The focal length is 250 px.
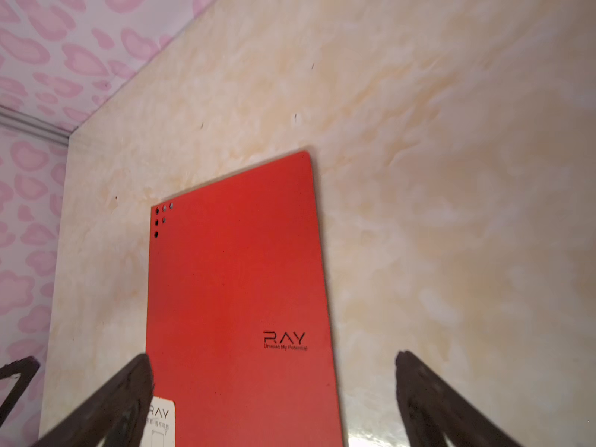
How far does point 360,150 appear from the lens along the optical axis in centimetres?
21.4

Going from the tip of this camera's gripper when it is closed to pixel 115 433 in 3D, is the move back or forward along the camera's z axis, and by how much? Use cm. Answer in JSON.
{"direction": "back", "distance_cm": 2.5}

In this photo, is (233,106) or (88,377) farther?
(88,377)

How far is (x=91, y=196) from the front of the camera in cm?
46.8

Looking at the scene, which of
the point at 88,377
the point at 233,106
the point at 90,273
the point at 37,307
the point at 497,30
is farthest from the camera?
the point at 37,307

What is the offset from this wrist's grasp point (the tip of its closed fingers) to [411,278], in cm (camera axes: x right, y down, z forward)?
(8.9, -1.5, 9.0)

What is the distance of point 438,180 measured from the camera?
0.606 ft

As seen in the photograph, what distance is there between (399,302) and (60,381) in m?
0.629

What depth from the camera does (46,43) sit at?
39.4 cm

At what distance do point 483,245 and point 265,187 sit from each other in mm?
172

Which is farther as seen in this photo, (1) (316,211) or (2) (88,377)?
(2) (88,377)

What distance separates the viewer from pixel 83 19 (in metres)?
0.368

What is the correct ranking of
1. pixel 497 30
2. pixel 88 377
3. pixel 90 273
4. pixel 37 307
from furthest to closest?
pixel 37 307 > pixel 90 273 > pixel 88 377 > pixel 497 30

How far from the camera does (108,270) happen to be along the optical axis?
0.395 metres

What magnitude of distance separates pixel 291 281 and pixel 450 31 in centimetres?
21.3

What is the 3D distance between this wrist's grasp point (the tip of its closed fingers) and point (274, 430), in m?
0.162

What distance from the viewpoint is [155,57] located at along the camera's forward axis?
1.336 feet

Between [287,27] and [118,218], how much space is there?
14.80 inches

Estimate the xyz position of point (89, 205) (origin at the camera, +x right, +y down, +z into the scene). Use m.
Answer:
(-0.422, -0.035, 0.466)

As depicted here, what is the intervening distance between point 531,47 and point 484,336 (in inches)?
6.66

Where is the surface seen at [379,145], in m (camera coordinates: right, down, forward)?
(0.064, -0.058, 0.207)

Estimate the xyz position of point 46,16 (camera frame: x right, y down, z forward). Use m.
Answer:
(-0.396, -0.306, 0.355)

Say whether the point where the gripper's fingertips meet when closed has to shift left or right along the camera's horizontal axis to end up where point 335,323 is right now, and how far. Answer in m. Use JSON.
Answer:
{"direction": "right", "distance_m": 0.040}

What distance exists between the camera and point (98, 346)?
38.0cm

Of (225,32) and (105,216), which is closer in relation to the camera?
(225,32)

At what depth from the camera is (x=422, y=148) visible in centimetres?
19.2

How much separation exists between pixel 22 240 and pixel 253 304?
0.685m
